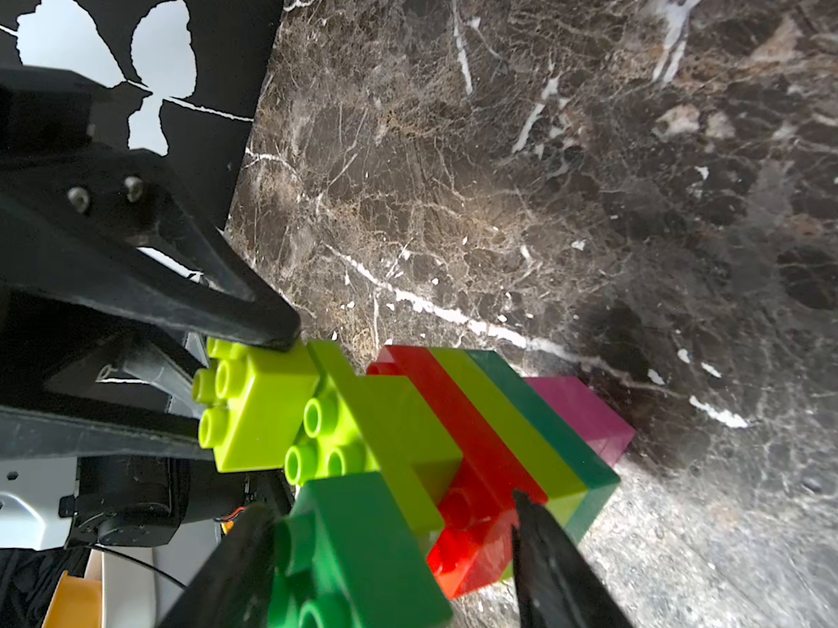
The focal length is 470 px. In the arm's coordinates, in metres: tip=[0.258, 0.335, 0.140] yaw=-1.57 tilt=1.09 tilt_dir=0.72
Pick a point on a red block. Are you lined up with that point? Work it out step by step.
Red block: pixel (472, 551)
Where the gripper would land if lowered vertically: (392, 522)
Gap right in the picture ≈ -0.009 m (measured in the arm's xy plane; from this camera angle, the point appears right of the landing spot)
Gap up in the picture ≈ -0.012 m
Picture right, in the arm's axes = (cos(yaw), sin(yaw)) = (cos(-1.57), sin(-1.57)) = (0.001, -1.000)
Picture up, in the arm's axes = (-sin(yaw), cos(yaw)) = (1.000, 0.001)
Move = gap right × picture right + gap up × picture up = -0.009 × (0.001, -1.000) + (-0.012) × (1.000, 0.001) = (-0.012, 0.009) m
New position = tip + move = (0.258, 0.335) + (-0.012, 0.009) = (0.246, 0.344) m
Length of the move = √((-0.012)² + 0.009²) = 0.015 m
Lined up (within 0.02 m)? 0.015 < 0.02, so yes
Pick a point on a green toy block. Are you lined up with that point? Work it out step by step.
Green toy block: pixel (356, 597)
Where the gripper would land if lowered vertically: (392, 522)
Gap right in the picture ≈ 0.007 m (measured in the arm's xy plane; from this camera angle, the point appears left of the landing spot)
Gap up in the picture ≈ -0.007 m
Picture right, in the arm's axes = (cos(yaw), sin(yaw)) = (cos(-1.57), sin(-1.57)) = (0.001, -1.000)
Picture up, in the arm's axes = (-sin(yaw), cos(yaw)) = (1.000, 0.001)
Move = gap right × picture right + gap up × picture up = 0.007 × (0.001, -1.000) + (-0.007) × (1.000, 0.001) = (-0.007, -0.007) m
New position = tip + move = (0.258, 0.335) + (-0.007, -0.007) = (0.251, 0.328) m
Length of the move = √((-0.007)² + (-0.007)²) = 0.010 m
Lined up (within 0.02 m)? 0.010 < 0.02, so yes
